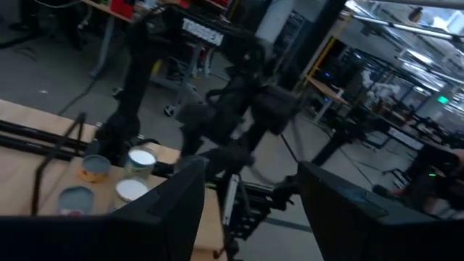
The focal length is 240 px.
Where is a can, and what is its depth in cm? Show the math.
Location: (139, 166)
Edge pixels: (126, 163), (154, 164)
Size in pixels = √((154 − 126)² + (164 − 163)²) = 28 px
Real size ≈ 6.4 cm
Distance = focal length × real size ÷ size in pixels = 240 × 6.4 ÷ 28 = 54.9 cm
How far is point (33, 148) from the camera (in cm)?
60.1
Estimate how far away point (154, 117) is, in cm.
261.2
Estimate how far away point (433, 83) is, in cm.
429.9
